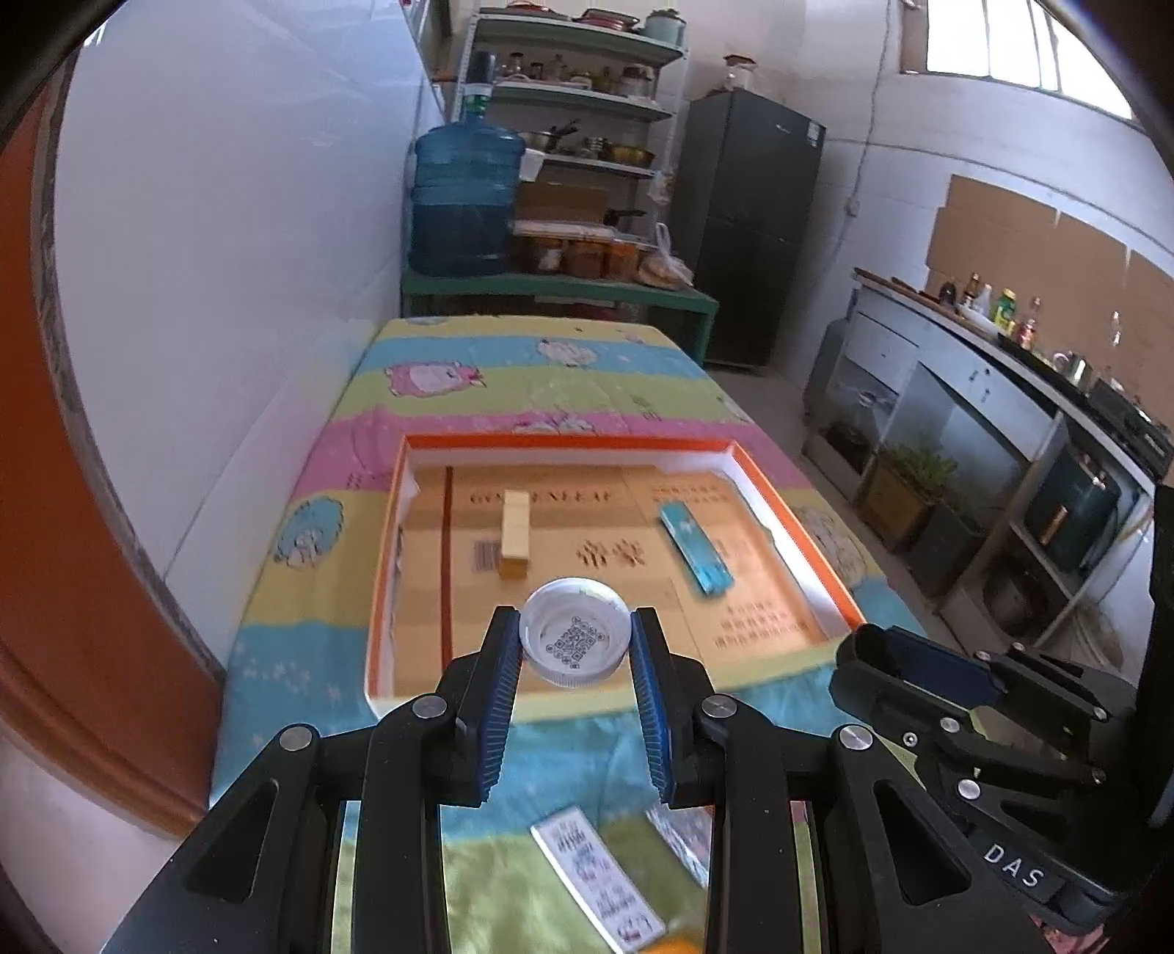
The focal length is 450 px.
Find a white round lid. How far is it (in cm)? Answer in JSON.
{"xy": [577, 624], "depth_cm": 12.4}
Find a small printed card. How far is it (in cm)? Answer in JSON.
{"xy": [596, 882], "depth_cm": 14.6}
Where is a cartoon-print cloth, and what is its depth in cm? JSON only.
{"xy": [475, 372], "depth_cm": 53.3}
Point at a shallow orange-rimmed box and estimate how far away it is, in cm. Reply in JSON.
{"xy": [409, 594], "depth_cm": 25.9}
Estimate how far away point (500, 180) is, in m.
0.850
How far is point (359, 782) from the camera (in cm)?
6.3
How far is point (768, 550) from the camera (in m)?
0.344
